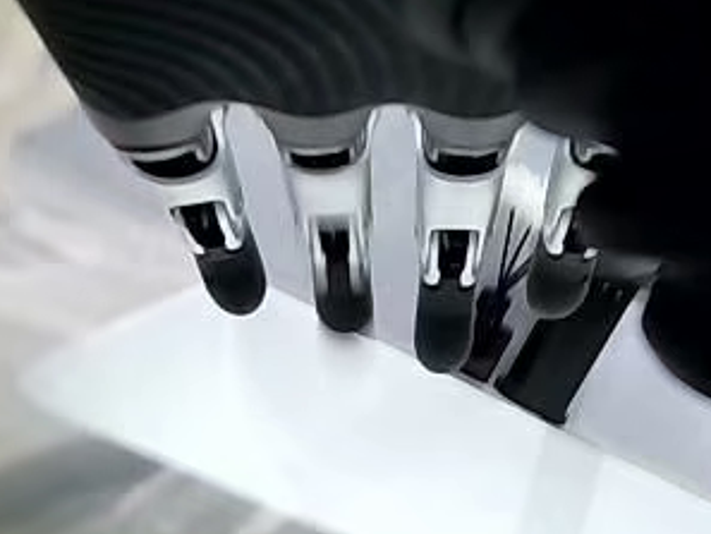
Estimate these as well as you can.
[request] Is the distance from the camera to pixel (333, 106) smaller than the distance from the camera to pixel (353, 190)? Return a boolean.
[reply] true
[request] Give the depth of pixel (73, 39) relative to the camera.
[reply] 10.6cm
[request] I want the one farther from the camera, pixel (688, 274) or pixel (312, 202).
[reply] pixel (312, 202)
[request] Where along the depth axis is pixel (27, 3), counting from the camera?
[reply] 10.3cm
